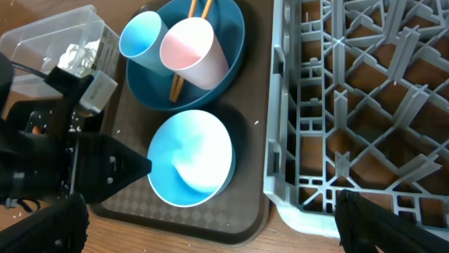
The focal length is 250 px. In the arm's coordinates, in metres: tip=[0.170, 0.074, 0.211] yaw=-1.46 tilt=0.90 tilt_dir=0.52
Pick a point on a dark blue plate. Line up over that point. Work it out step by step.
Dark blue plate: pixel (150, 86)
Where the gripper would land: (291, 218)
Error right in the picture ~ -0.203 m
Error up in the picture ~ 0.200 m
Picture right, in the arm's axes = (cos(yaw), sin(yaw)) = (cos(-1.46), sin(-1.46)) = (0.111, -0.994)
Picture up, in the arm's axes = (-sin(yaw), cos(yaw)) = (0.994, 0.111)
Move = error right * picture right + error up * picture up = -0.203 * (0.111, -0.994) + 0.200 * (0.994, 0.111) = (0.176, 0.224) m
Target = tip + move = (0.170, 0.074) + (0.176, 0.224) = (0.346, 0.298) m
Distance to move = sqrt(0.176**2 + 0.224**2) = 0.285 m
Lined up already (within 0.02 m)? 0.285 >= 0.02, so no
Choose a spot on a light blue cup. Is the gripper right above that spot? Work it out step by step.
Light blue cup: pixel (144, 31)
Where the gripper would land: (291, 218)
Error right in the picture ~ -0.182 m
Error up in the picture ~ 0.265 m
Picture right, in the arm's axes = (cos(yaw), sin(yaw)) = (cos(-1.46), sin(-1.46)) = (0.111, -0.994)
Picture up, in the arm's axes = (-sin(yaw), cos(yaw)) = (0.994, 0.111)
Move = error right * picture right + error up * picture up = -0.182 * (0.111, -0.994) + 0.265 * (0.994, 0.111) = (0.243, 0.210) m
Target = tip + move = (0.170, 0.074) + (0.243, 0.210) = (0.413, 0.284) m
Distance to move = sqrt(0.243**2 + 0.210**2) = 0.321 m
Lined up (within 0.02 m)? 0.321 >= 0.02, so no
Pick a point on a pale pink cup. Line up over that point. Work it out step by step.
Pale pink cup: pixel (191, 54)
Where the gripper would land: (291, 218)
Error right in the picture ~ -0.109 m
Error up in the picture ~ 0.213 m
Picture right, in the arm's axes = (cos(yaw), sin(yaw)) = (cos(-1.46), sin(-1.46)) = (0.111, -0.994)
Picture up, in the arm's axes = (-sin(yaw), cos(yaw)) = (0.994, 0.111)
Move = error right * picture right + error up * picture up = -0.109 * (0.111, -0.994) + 0.213 * (0.994, 0.111) = (0.200, 0.132) m
Target = tip + move = (0.170, 0.074) + (0.200, 0.132) = (0.370, 0.206) m
Distance to move = sqrt(0.200**2 + 0.132**2) = 0.240 m
Lined up already (within 0.02 m)? 0.240 >= 0.02, so no
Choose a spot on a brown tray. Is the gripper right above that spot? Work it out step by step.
Brown tray: pixel (224, 222)
Where the gripper would land: (291, 218)
Error right in the picture ~ -0.085 m
Error up in the picture ~ -0.005 m
Picture right, in the arm's axes = (cos(yaw), sin(yaw)) = (cos(-1.46), sin(-1.46)) = (0.111, -0.994)
Picture up, in the arm's axes = (-sin(yaw), cos(yaw)) = (0.994, 0.111)
Move = error right * picture right + error up * picture up = -0.085 * (0.111, -0.994) + (-0.005) * (0.994, 0.111) = (-0.014, 0.084) m
Target = tip + move = (0.170, 0.074) + (-0.014, 0.084) = (0.156, 0.158) m
Distance to move = sqrt((-0.014)**2 + 0.084**2) = 0.085 m
Lined up (within 0.02 m)? 0.085 >= 0.02, so no
